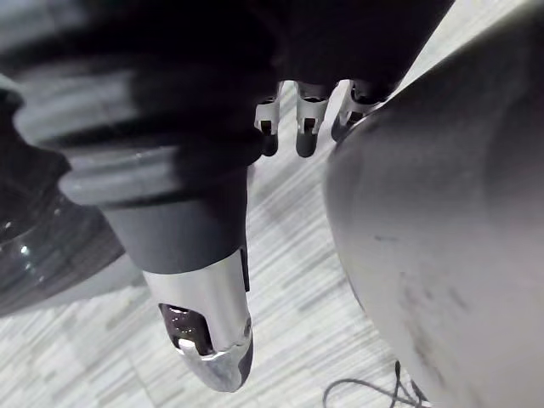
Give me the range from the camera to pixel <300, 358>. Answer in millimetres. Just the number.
582
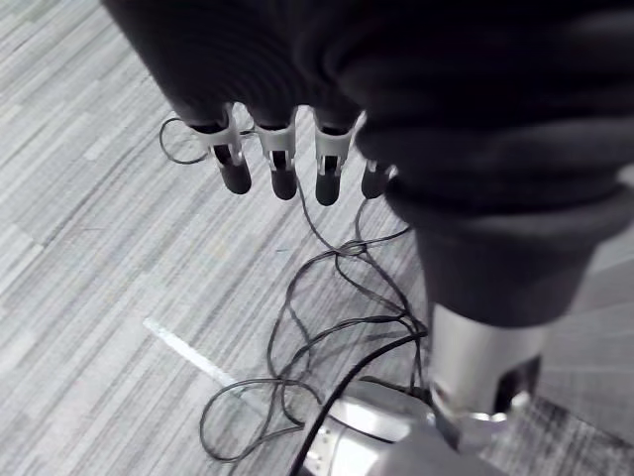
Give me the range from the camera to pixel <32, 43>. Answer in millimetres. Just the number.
930
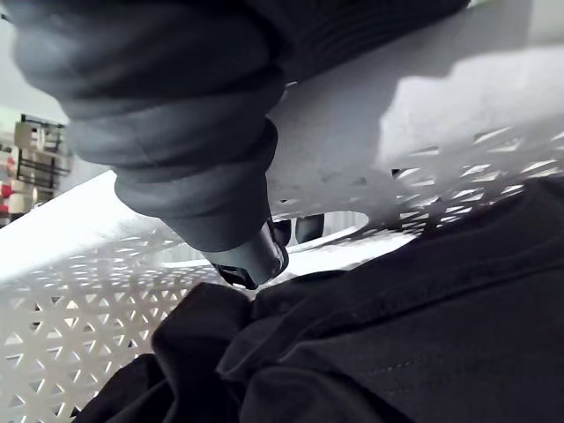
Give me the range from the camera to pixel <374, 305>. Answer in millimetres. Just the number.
104
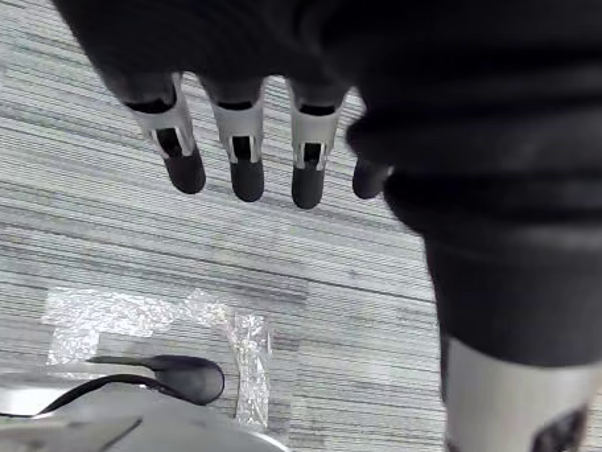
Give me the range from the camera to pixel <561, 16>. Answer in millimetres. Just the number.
40
